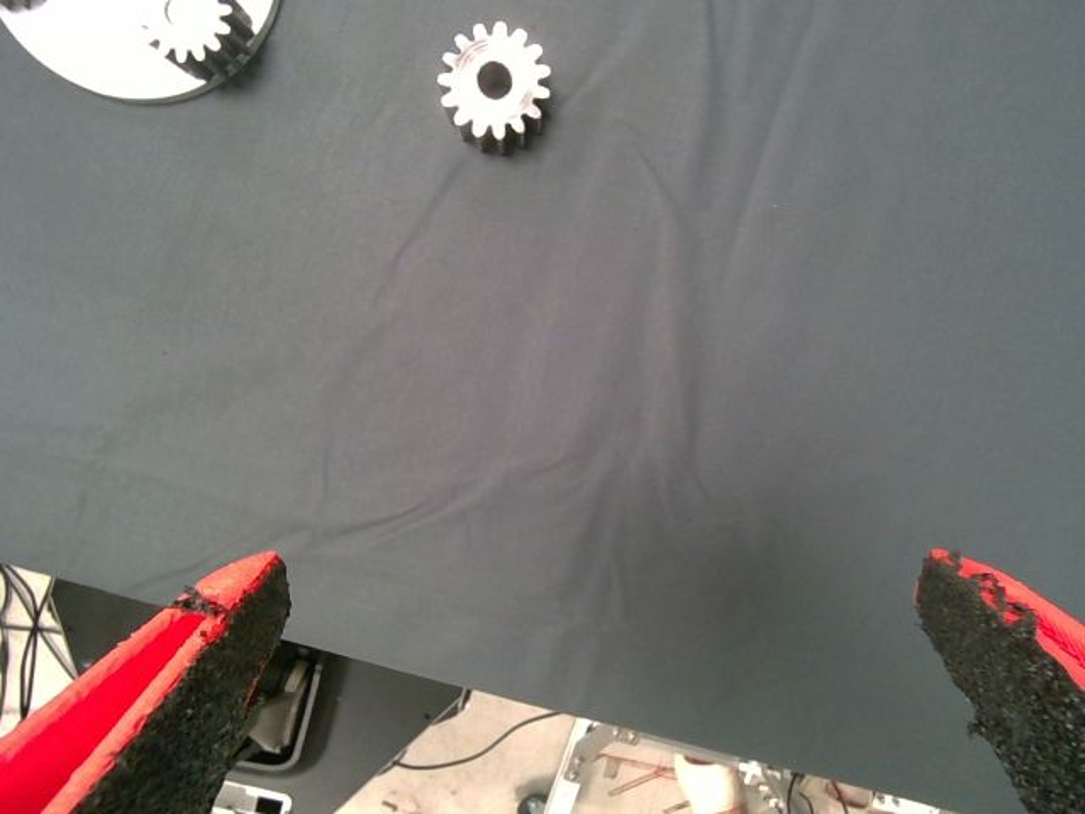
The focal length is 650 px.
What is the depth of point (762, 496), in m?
0.364
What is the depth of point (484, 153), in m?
0.330
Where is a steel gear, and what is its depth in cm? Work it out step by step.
Location: (495, 89)
Endpoints: (445, 72), (542, 100)
Size in pixels = sqrt((542 - 445)^2 + (100 - 72)^2) = 101 px
True size: about 4.5 cm
Depth = focal length * true size / size in pixels = 650 * 4.5 / 101 = 29.0 cm
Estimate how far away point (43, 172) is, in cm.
32.3
